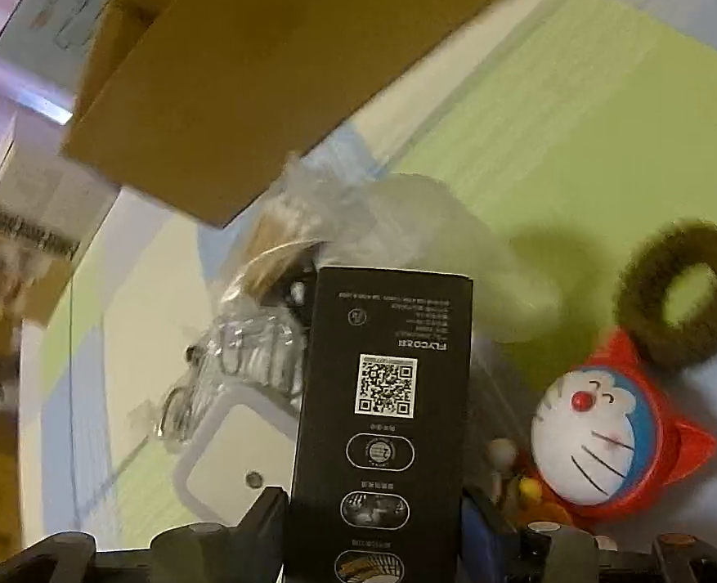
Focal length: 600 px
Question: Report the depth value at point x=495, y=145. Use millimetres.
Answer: 274 millimetres.

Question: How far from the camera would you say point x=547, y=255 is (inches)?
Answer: Around 9.2 inches.

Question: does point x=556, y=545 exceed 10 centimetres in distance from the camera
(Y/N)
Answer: N

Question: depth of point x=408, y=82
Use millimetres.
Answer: I'd estimate 337 millimetres.

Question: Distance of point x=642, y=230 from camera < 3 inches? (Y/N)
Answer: N

